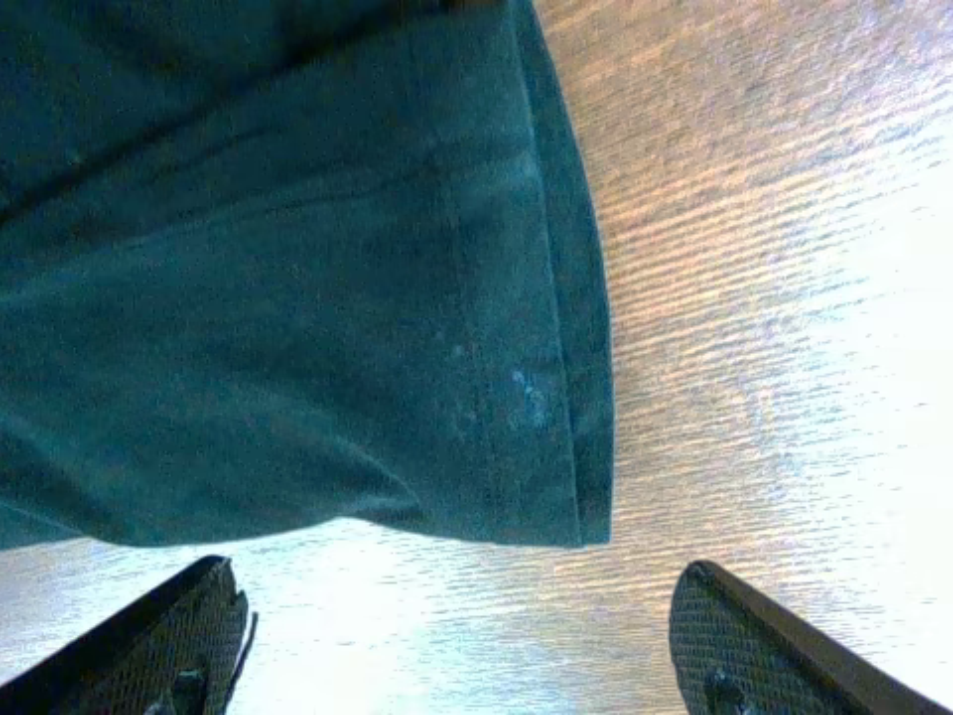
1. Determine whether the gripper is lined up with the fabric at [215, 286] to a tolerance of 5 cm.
no
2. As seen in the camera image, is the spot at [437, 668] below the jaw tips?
yes
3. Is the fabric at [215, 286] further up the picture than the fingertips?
yes
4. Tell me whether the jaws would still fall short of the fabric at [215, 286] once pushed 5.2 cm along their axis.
yes
